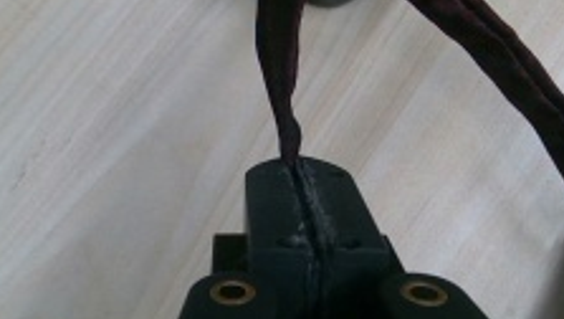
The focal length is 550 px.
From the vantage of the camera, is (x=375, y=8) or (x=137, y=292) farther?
(x=375, y=8)

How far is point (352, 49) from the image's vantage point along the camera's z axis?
0.20 meters

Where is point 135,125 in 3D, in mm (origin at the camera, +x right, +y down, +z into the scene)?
(-52, -12, 193)

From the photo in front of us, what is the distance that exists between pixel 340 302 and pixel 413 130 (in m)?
0.13

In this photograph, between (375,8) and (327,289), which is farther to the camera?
(375,8)

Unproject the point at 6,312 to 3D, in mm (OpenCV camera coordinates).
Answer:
(-93, 52, 178)

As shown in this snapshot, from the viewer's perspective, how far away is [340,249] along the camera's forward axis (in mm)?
84

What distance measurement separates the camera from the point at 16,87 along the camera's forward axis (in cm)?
19.2

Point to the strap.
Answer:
[469,29]

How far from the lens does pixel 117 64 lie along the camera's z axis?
0.643 feet

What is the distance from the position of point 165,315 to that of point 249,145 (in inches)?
2.55

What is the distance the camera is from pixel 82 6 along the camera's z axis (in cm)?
19.9

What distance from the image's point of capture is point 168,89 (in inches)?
7.71

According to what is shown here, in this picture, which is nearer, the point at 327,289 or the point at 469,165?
the point at 327,289

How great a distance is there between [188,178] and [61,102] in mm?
53

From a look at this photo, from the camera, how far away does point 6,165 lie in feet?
0.61

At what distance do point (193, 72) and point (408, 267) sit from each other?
0.10 m

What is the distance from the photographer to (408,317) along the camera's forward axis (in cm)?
7.1
